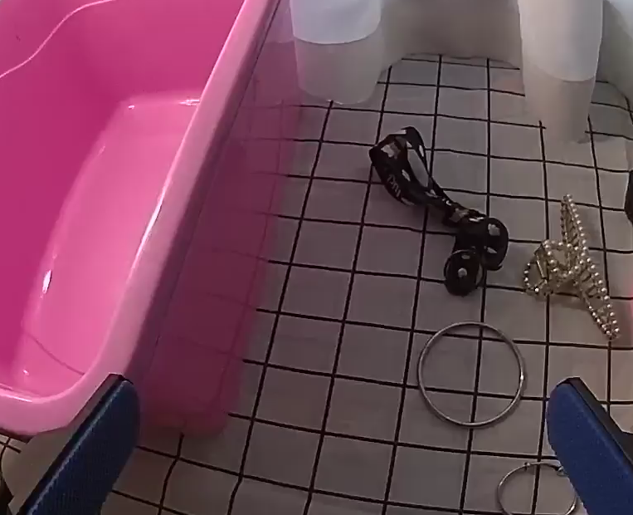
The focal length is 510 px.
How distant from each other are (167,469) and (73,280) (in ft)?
0.584

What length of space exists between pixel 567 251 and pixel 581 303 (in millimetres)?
42

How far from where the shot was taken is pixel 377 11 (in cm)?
38.4

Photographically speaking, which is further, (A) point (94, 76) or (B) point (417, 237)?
(A) point (94, 76)

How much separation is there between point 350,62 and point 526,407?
1.001 ft

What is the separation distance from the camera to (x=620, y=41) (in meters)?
0.376

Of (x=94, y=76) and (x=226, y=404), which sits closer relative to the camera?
(x=226, y=404)

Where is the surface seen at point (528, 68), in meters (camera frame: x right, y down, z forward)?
(0.171, -0.152, 0.367)

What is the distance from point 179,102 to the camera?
1.518 feet

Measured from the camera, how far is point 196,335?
247 millimetres

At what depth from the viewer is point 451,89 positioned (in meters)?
0.438

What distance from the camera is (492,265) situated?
334mm

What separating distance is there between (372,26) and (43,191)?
0.314m

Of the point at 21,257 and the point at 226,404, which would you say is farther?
the point at 21,257

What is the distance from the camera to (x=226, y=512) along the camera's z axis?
29.6 centimetres

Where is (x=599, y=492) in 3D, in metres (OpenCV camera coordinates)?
(0.052, 0.045, 0.077)

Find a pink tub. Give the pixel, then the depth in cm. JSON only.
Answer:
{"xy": [77, 148], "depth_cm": 43.0}

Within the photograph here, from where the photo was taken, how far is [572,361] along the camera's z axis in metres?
0.312
